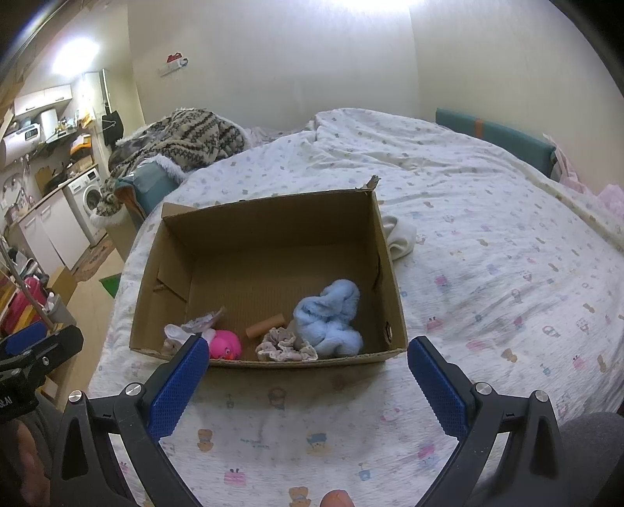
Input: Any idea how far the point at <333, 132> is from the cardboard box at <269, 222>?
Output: About 104.6 cm
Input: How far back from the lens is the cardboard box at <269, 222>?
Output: About 30.8 cm
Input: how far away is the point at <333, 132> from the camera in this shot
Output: About 110.4 cm
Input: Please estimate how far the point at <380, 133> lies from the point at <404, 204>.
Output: About 81.9 cm
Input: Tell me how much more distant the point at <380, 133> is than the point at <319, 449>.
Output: About 88.8 cm
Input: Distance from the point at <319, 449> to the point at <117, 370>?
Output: About 30.8 cm
